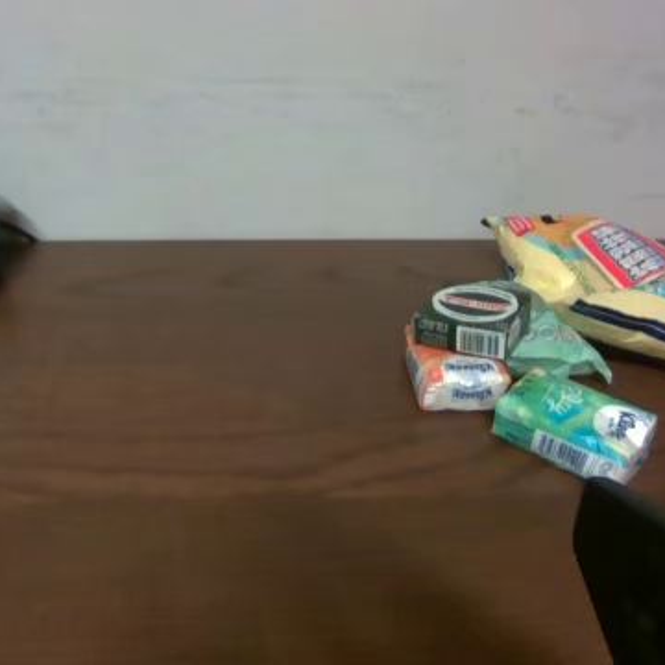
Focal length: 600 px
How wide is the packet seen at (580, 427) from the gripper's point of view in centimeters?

5.0

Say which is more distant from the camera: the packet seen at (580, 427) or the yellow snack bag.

yellow snack bag

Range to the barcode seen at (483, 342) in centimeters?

38.5

